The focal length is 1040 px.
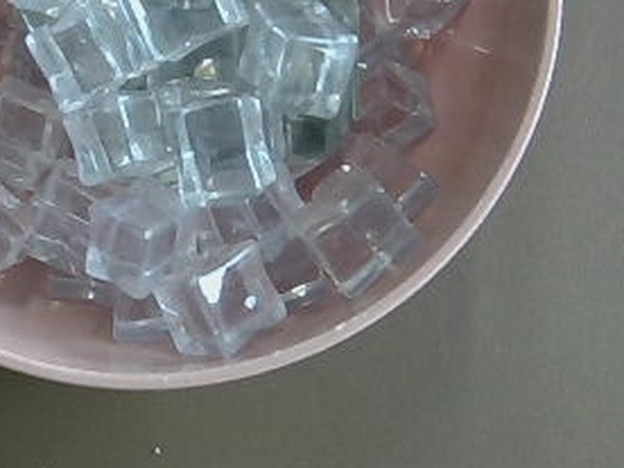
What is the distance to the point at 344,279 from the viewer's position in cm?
27.1

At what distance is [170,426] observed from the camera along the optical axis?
1.090 feet

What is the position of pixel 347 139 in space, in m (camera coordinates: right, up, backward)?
(0.009, 0.026, -0.296)

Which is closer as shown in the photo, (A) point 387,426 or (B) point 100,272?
(B) point 100,272

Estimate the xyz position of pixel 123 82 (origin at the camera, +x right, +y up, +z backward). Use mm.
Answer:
(-47, 38, -260)

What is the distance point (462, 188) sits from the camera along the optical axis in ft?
0.884

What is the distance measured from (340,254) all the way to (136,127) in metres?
0.061

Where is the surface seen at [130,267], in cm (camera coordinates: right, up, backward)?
(-4.6, -0.9, -26.4)

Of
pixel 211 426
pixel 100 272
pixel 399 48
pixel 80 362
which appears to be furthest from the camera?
pixel 211 426

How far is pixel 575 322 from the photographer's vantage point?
0.349 m

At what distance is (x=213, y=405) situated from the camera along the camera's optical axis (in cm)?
33.4

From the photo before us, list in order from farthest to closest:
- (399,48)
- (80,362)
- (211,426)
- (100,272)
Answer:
(211,426) > (399,48) > (100,272) > (80,362)

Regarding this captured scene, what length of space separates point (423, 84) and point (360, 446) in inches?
4.52

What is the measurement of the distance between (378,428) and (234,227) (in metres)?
0.103

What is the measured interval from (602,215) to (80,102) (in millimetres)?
180

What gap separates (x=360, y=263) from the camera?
271 mm

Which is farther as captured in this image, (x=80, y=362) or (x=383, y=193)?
(x=383, y=193)

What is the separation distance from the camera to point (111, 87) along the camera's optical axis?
26.0cm

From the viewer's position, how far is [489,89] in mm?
287

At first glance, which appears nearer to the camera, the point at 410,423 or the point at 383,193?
the point at 383,193

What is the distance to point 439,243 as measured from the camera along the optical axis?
0.256 meters

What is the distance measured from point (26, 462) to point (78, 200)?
0.101 m

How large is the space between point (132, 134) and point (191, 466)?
0.401 ft
